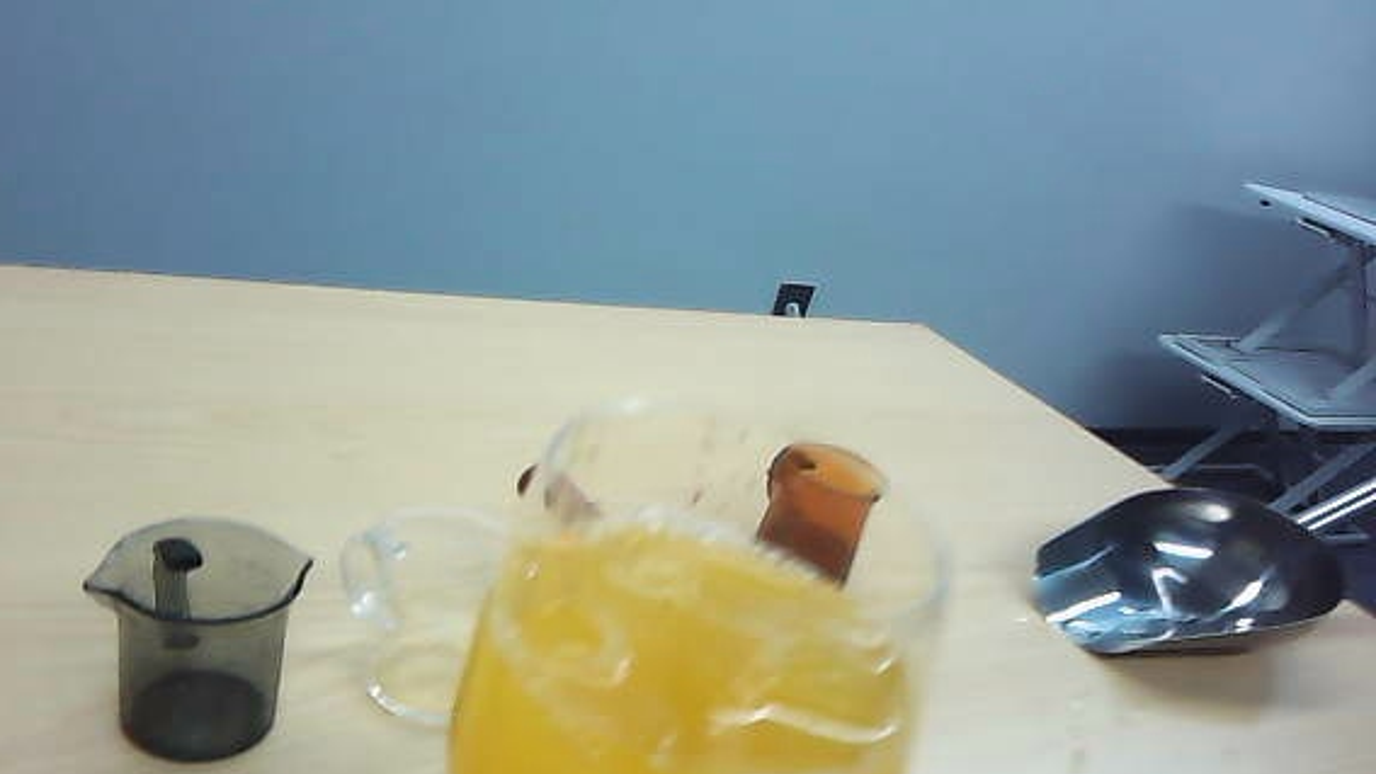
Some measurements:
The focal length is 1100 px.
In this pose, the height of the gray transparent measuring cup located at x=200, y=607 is 2.4 inches.
